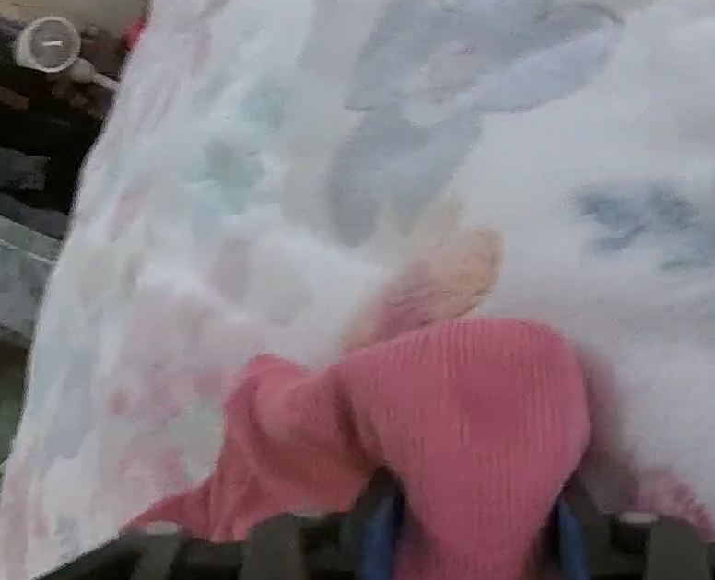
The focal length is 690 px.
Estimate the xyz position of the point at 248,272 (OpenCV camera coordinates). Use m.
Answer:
(-0.067, -0.011, 0.422)

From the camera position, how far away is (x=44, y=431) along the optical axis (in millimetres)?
814

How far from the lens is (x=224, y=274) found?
17.80 inches

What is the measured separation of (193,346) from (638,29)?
328 millimetres

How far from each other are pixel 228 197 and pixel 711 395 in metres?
0.419

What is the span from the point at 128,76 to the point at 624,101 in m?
1.310

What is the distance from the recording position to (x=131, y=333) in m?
0.554

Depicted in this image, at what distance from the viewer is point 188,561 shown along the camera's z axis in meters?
0.088

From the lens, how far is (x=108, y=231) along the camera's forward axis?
819mm

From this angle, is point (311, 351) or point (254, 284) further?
point (254, 284)

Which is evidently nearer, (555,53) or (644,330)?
(644,330)

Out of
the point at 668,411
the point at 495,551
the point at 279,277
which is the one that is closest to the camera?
the point at 495,551

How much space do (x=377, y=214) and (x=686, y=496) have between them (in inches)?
8.13

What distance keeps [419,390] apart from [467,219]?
0.096 metres

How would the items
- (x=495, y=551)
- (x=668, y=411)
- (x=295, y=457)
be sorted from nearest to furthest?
(x=495, y=551) → (x=668, y=411) → (x=295, y=457)

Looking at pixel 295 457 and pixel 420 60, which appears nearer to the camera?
pixel 295 457

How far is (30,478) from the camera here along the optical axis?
812mm

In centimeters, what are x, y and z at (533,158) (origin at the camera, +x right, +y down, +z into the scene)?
(5.6, -4.3, 21.8)

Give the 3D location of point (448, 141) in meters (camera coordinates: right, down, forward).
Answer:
(0.037, -0.062, 0.283)

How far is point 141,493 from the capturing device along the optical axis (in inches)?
16.52

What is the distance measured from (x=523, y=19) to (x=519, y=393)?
190 mm

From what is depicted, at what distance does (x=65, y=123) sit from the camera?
234.9cm

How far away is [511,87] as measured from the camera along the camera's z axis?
259 millimetres
